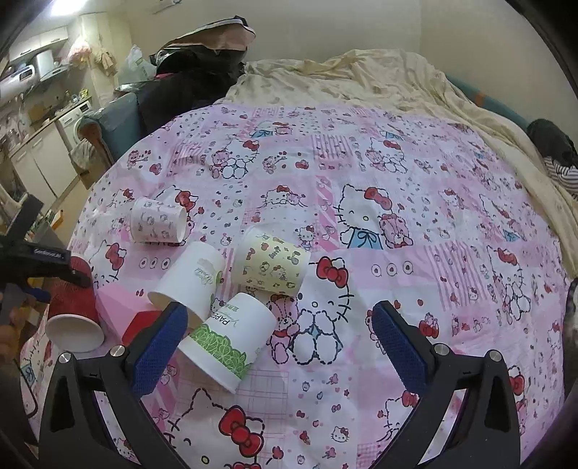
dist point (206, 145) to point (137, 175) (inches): 7.0
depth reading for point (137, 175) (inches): 15.7
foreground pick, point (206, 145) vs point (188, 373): point (188, 373)
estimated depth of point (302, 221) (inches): 12.7
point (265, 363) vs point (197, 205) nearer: point (265, 363)
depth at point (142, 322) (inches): 7.2
